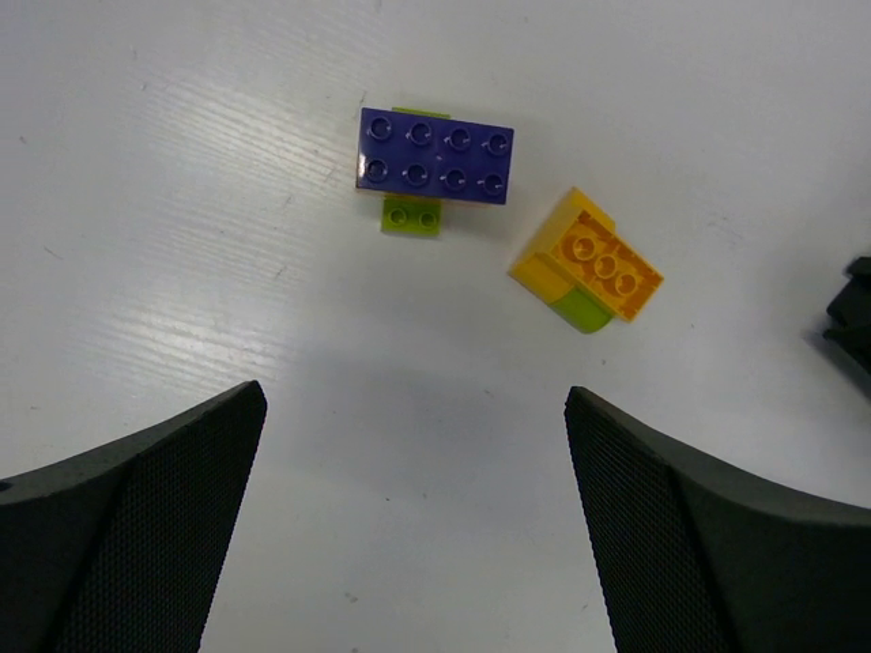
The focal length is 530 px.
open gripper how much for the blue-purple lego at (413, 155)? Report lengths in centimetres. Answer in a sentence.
A grasp on the blue-purple lego at (413, 155) requires a jaw opening of about 3.0 cm.
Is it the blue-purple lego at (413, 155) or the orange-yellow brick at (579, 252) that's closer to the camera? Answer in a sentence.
Of the orange-yellow brick at (579, 252) and the blue-purple lego at (413, 155), the one nearer the lens is the blue-purple lego.
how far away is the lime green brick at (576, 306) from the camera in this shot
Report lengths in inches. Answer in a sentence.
The camera sees the lime green brick at (576, 306) at a depth of 12.2 in.
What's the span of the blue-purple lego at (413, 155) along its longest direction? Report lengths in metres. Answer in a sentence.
At full length, the blue-purple lego at (413, 155) measures close to 0.062 m.
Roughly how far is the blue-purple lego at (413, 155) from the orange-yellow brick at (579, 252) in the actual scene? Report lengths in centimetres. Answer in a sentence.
As the crow flies, the blue-purple lego at (413, 155) to the orange-yellow brick at (579, 252) is 12.1 cm.
